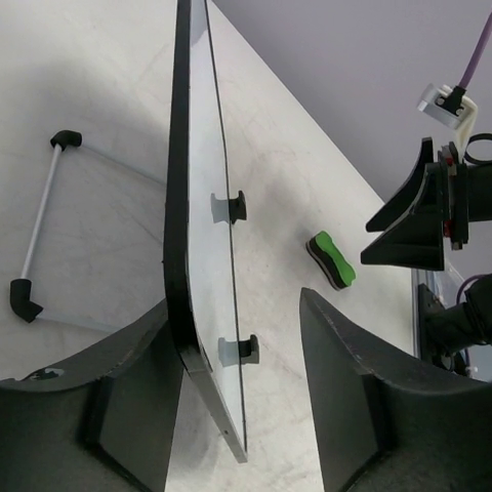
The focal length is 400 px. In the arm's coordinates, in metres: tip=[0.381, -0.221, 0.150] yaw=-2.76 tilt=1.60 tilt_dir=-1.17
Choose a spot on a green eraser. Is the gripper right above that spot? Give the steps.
Green eraser: at (340, 274)
Going straight down, the gripper lands at: (89, 405)
Gap right in the image ≈ 0.249 m
Gap up in the image ≈ 0.212 m
Image right, in the arm's axes = (cos(yaw), sin(yaw)) = (cos(-2.76), sin(-2.76)) = (-0.928, -0.372)
Image up, in the arm's axes = (-sin(yaw), cos(yaw)) = (0.372, -0.928)
Move = gap right * image right + gap up * image up = 0.249 * (-0.928, -0.372) + 0.212 * (0.372, -0.928) = (-0.152, -0.289) m
New position = tip + move = (0.381, -0.221) + (-0.152, -0.289) = (0.229, -0.510) m
Distance to move = sqrt((-0.152)^2 + (-0.289)^2) = 0.327 m
Lined up (within 0.02 m)? 0.327 >= 0.02, so no
